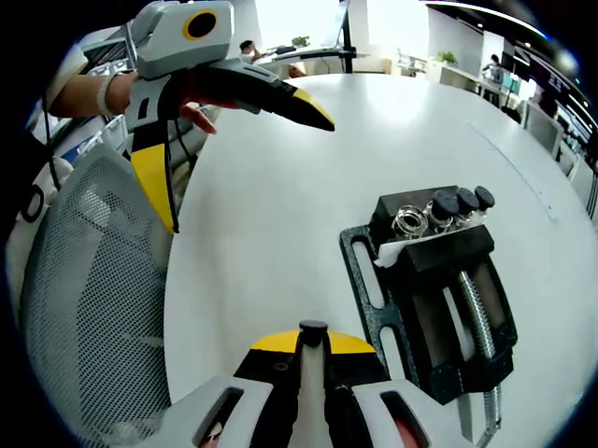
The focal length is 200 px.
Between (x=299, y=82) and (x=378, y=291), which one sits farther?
(x=299, y=82)

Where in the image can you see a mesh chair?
(84, 307)

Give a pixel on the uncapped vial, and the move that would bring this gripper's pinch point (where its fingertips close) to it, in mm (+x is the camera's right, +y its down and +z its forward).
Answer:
(405, 221), offset (57, -72, -12)

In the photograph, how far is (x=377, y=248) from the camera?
14.7cm

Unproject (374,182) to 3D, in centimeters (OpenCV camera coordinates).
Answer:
(7.1, -5.9, 20.0)

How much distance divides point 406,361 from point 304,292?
9.3 cm

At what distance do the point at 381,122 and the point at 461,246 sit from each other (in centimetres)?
26.8

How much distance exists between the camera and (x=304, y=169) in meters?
0.223

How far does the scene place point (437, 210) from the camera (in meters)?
0.099

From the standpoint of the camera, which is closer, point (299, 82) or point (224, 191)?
point (224, 191)

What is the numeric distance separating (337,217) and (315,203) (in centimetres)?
2.8

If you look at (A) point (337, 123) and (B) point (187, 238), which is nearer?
(B) point (187, 238)

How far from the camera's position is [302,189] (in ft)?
0.672

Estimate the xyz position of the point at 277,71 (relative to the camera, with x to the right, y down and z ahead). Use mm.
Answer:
(-310, -1718, 1498)

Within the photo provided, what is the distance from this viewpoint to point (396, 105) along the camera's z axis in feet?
1.082

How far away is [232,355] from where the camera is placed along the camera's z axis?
12.3 cm

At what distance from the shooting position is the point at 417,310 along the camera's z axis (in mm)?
105

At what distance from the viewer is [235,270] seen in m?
0.162

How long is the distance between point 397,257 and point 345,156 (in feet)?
0.533

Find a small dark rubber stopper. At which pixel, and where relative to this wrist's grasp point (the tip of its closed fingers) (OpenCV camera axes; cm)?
(314, 329), offset (0.0, -0.5, -1.1)
